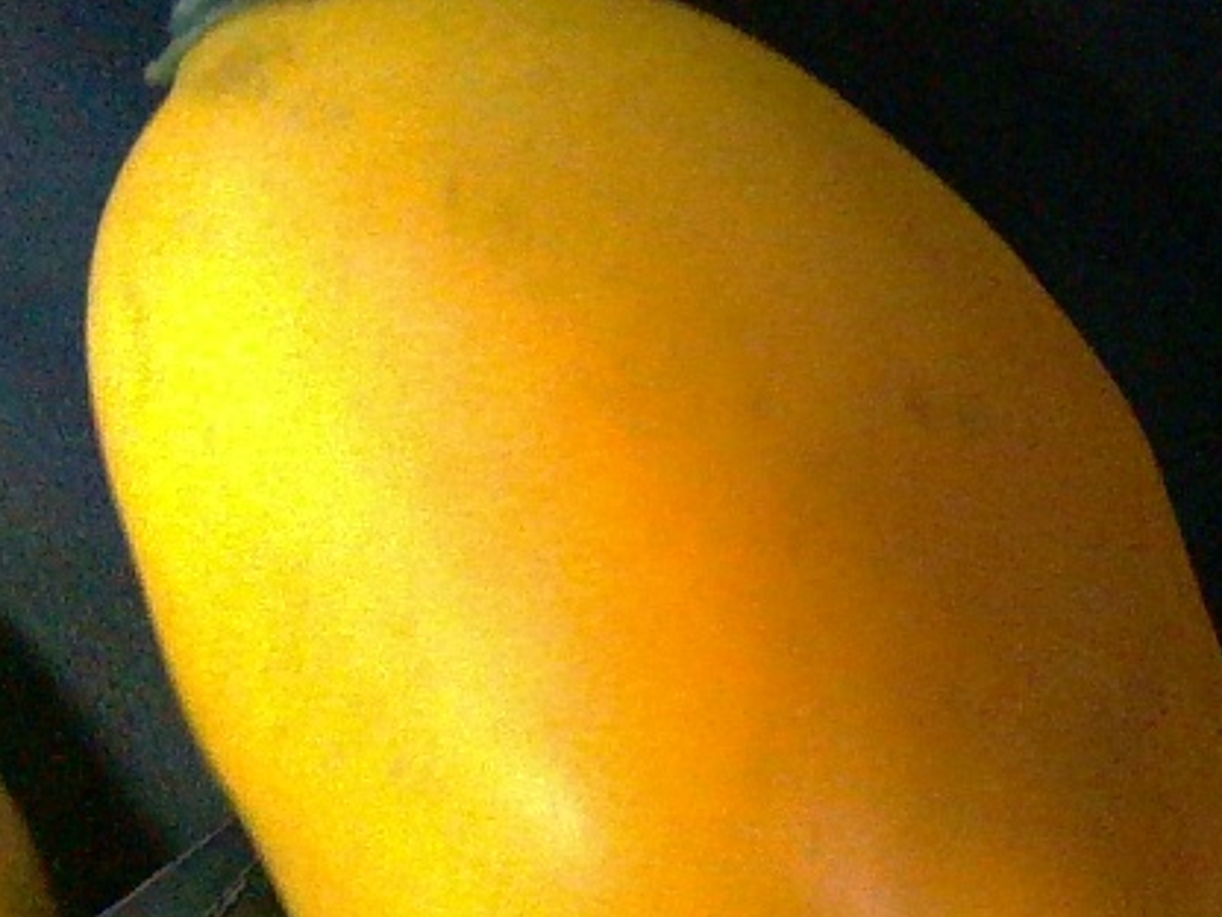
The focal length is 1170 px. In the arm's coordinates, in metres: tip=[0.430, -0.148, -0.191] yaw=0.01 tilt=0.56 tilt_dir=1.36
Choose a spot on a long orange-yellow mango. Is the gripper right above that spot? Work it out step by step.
Long orange-yellow mango: pixel (688, 636)
Spot straight below the gripper: (835, 796)
Gap right in the picture ≈ -0.017 m
Gap up in the picture ≈ 0.016 m
Picture right, in the arm's axes = (cos(yaw), sin(yaw)) = (cos(0.01), sin(0.01)) = (1.000, 0.010)
Picture up, in the arm's axes = (-sin(yaw), cos(yaw)) = (-0.010, 1.000)
Move = gap right × picture right + gap up × picture up = -0.017 × (1.000, 0.010) + 0.016 × (-0.010, 1.000) = (-0.017, 0.016) m
Target = tip + move = (0.430, -0.148) + (-0.017, 0.016) = (0.413, -0.132) m
Length of the move = √((-0.017)² + 0.016²) = 0.023 m
Lined up (within 0.02 m)? 0.023 ≥ 0.02, so no
